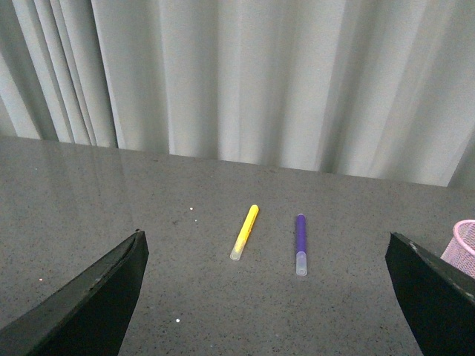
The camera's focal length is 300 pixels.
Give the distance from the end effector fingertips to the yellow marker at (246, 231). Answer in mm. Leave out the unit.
395
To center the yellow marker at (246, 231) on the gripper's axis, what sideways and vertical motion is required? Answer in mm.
right: 6, down: 247
